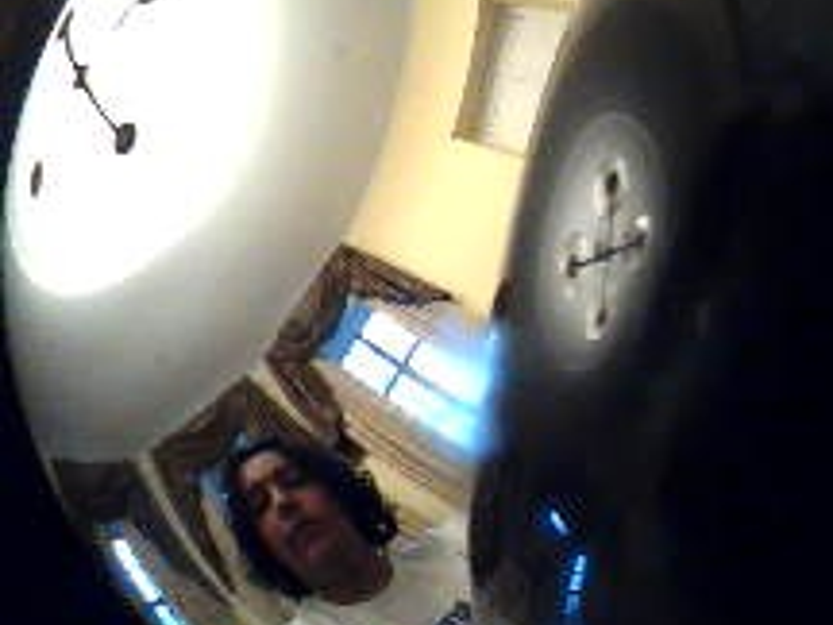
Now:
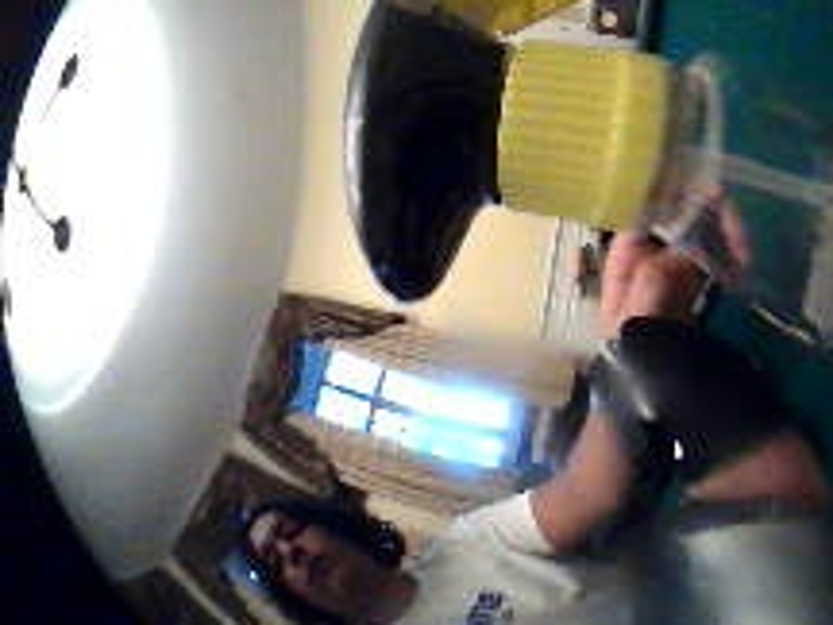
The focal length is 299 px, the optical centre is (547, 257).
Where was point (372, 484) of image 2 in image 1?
[375, 445]
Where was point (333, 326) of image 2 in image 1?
[382, 287]
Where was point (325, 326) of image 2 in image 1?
[375, 285]
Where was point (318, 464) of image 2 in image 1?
[329, 412]
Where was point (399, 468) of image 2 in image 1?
[405, 437]
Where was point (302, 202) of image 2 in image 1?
[381, 165]
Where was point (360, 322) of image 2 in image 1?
[409, 290]
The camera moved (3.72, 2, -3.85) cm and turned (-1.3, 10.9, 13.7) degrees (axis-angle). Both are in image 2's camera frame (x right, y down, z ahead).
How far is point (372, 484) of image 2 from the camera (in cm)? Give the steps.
In image 1: (375, 445)
Lens distortion: too large to triangulate
Depth ~ 179.5 cm
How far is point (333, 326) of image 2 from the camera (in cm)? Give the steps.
In image 1: (382, 287)
Lens distortion: too large to triangulate
Depth ~ 225.4 cm
